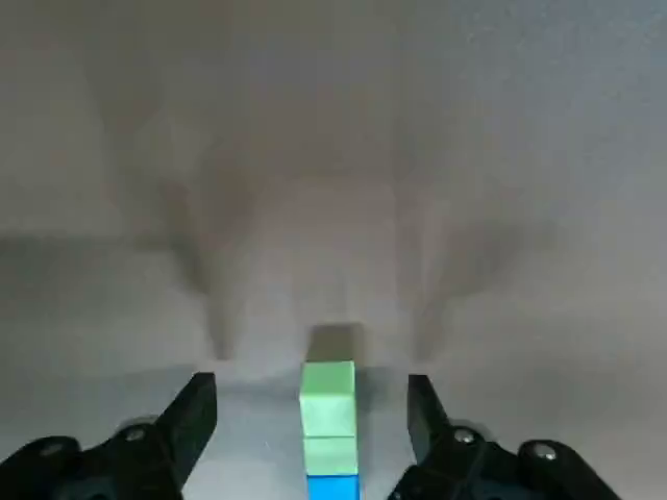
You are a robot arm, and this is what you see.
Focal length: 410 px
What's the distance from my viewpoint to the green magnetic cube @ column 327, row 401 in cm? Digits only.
13.9

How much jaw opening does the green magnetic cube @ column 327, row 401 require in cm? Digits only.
1.9

